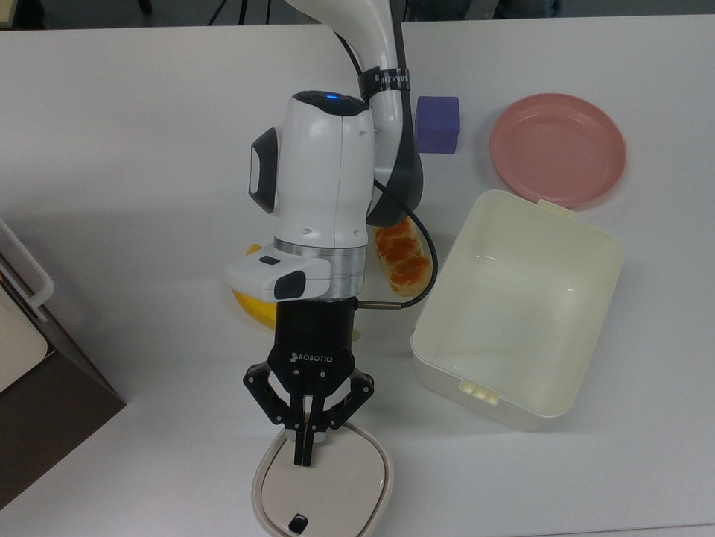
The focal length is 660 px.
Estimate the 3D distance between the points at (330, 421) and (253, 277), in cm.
18.0
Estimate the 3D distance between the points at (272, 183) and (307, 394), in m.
0.205
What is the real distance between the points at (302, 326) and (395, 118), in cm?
24.4
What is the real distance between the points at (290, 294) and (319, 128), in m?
0.143
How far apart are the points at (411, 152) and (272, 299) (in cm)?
23.1
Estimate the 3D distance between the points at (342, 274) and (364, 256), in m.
0.031
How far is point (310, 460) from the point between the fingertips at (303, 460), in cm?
1.5
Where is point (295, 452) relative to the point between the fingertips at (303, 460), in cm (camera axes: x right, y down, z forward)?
-0.6, -1.2, -1.4
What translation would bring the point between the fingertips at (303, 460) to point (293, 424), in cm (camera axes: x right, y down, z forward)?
-0.7, -4.2, -2.2
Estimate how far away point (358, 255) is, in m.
0.601
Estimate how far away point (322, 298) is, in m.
0.606
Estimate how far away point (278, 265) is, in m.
0.569
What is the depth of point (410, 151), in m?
0.689
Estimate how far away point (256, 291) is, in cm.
55.7
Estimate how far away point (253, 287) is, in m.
0.558
